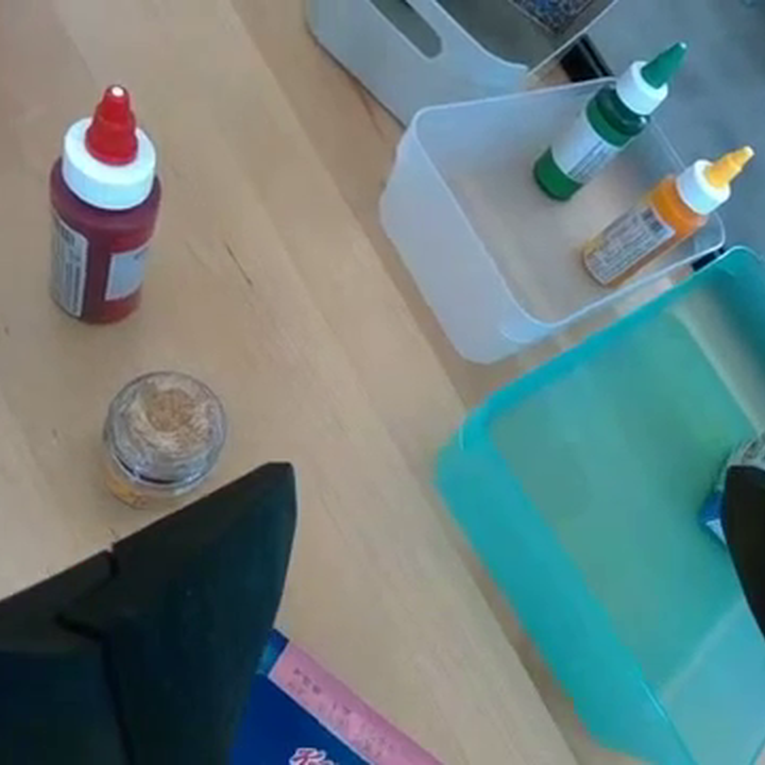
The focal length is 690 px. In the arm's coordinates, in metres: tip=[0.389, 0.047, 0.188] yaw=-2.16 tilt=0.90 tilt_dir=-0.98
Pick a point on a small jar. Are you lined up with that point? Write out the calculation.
Small jar: pixel (164, 421)
Going straight down, the gripper lands at: (258, 626)
Gap right in the picture ≈ -0.051 m
Gap up in the picture ≈ 0.058 m
Picture right, in the arm's axes = (cos(yaw), sin(yaw)) = (cos(-2.16), sin(-2.16)) = (-0.556, -0.831)
Picture up, in the arm's axes = (-sin(yaw), cos(yaw)) = (0.831, -0.556)
Move = gap right × picture right + gap up × picture up = -0.051 × (-0.556, -0.831) + 0.058 × (0.831, -0.556) = (0.077, 0.010) m
Goal = tip + move = (0.389, 0.047) + (0.077, 0.010) = (0.466, 0.057) m
Distance to move = √(0.077² + 0.010²) = 0.078 m
Lined up (within 0.02 m)? 0.078 ≥ 0.02, so no
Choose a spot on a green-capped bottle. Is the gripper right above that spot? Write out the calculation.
Green-capped bottle: pixel (613, 120)
Going straight down, the gripper lands at: (258, 626)
Gap right in the picture ≈ 0.157 m
Gap up in the picture ≈ 0.282 m
Picture right, in the arm's axes = (cos(yaw), sin(yaw)) = (cos(-2.16), sin(-2.16)) = (-0.556, -0.831)
Picture up, in the arm's axes = (-sin(yaw), cos(yaw)) = (0.831, -0.556)
Move = gap right × picture right + gap up × picture up = 0.157 × (-0.556, -0.831) + 0.282 × (0.831, -0.556) = (0.147, -0.287) m
Goal = tip + move = (0.389, 0.047) + (0.147, -0.287) = (0.536, -0.240) m
Distance to move = √(0.147² + (-0.287)²) = 0.322 m
Lined up (within 0.02 m)? 0.322 ≥ 0.02, so no
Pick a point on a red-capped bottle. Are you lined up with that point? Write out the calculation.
Red-capped bottle: pixel (103, 177)
Going straight down, the gripper lands at: (258, 626)
Gap right in the picture ≈ -0.083 m
Gap up in the picture ≈ 0.121 m
Picture right, in the arm's axes = (cos(yaw), sin(yaw)) = (cos(-2.16), sin(-2.16)) = (-0.556, -0.831)
Picture up, in the arm's axes = (-sin(yaw), cos(yaw)) = (0.831, -0.556)
Move = gap right × picture right + gap up × picture up = -0.083 × (-0.556, -0.831) + 0.121 × (0.831, -0.556) = (0.147, 0.002) m
Goal = tip + move = (0.389, 0.047) + (0.147, 0.002) = (0.536, 0.049) m
Distance to move = √(0.147² + 0.002²) = 0.147 m
Lined up (within 0.02 m)? 0.147 ≥ 0.02, so no
